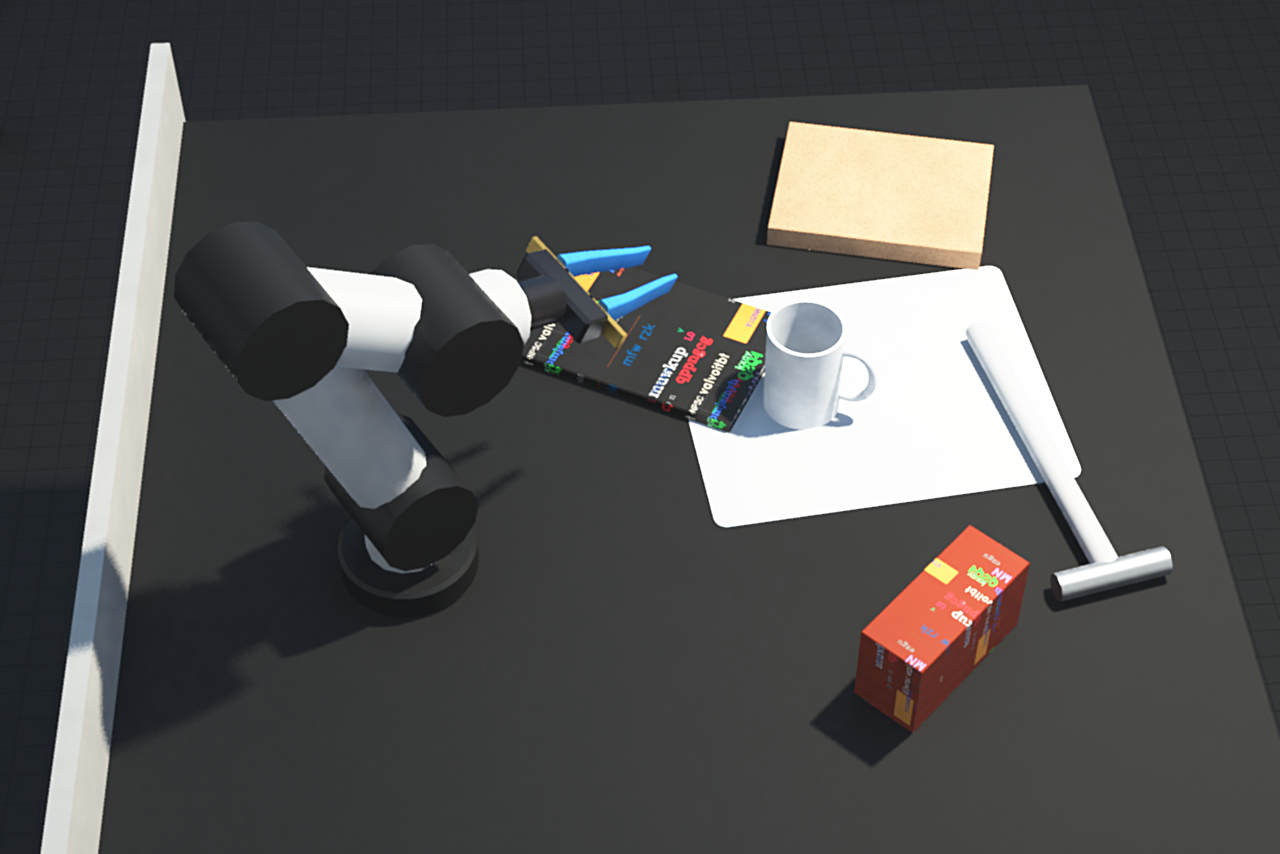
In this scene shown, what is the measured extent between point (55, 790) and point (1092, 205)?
1.258m

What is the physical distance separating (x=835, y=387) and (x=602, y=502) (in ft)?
0.836

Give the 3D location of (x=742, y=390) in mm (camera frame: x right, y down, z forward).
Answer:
(102, -36, 2230)

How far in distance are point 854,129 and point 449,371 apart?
0.824 m

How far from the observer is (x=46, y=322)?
141.77 inches

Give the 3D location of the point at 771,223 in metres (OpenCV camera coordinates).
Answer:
(0.139, -0.215, 2.369)

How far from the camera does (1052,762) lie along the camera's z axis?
1.956 metres

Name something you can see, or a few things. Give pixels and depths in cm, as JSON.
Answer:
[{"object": "book", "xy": [665, 350], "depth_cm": 226.7}, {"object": "mug", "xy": [809, 365], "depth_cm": 214.2}]

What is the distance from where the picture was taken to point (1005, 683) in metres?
2.011

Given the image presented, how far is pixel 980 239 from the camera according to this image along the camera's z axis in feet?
7.715

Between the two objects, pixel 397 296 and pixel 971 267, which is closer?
pixel 397 296

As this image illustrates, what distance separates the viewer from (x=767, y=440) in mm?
2202

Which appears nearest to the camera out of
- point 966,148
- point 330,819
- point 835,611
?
point 330,819

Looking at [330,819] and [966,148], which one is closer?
[330,819]

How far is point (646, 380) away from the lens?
224.0 cm

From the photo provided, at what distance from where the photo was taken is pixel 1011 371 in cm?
223.0

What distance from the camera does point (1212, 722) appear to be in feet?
6.505

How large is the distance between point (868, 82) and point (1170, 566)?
2056mm
